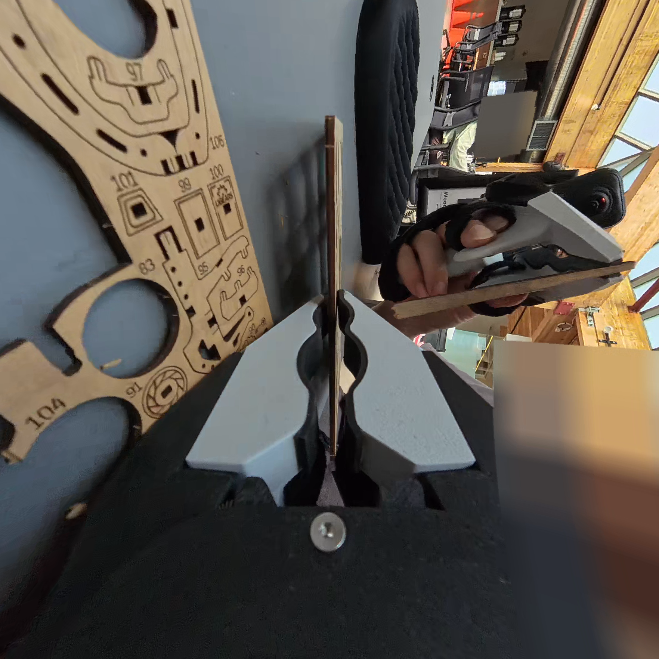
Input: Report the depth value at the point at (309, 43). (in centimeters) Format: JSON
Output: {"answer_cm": 12.0}
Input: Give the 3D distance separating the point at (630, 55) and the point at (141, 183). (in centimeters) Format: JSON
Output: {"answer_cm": 793.3}
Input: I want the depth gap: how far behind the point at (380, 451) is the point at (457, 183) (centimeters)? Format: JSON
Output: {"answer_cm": 60.6}
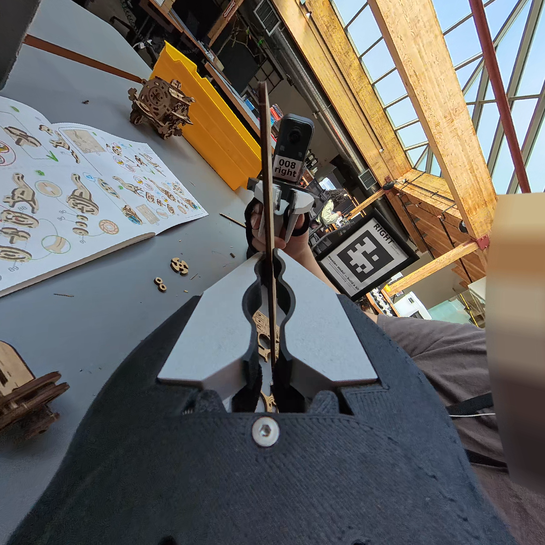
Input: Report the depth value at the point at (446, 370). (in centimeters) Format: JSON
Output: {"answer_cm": 39.9}
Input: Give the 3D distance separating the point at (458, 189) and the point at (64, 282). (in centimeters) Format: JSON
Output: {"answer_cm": 565.2}
